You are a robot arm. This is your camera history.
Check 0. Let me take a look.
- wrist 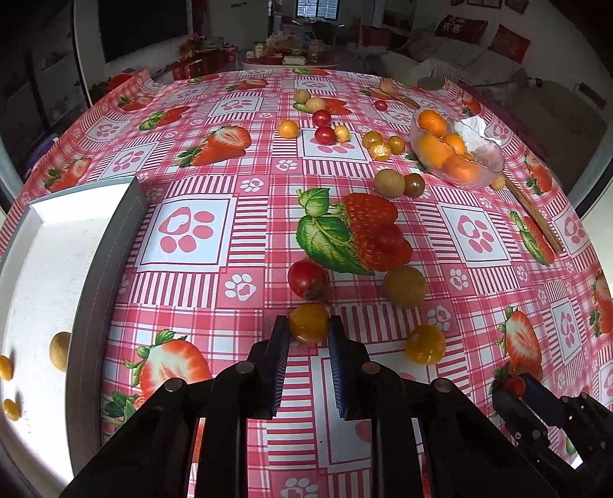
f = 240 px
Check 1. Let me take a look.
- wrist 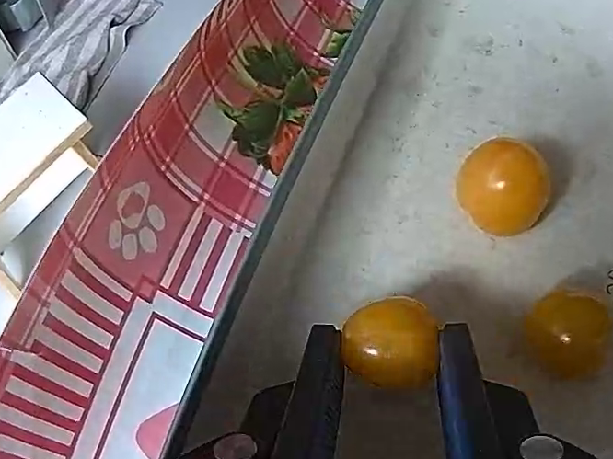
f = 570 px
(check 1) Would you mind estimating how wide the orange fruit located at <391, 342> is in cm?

approx. 2.0 cm

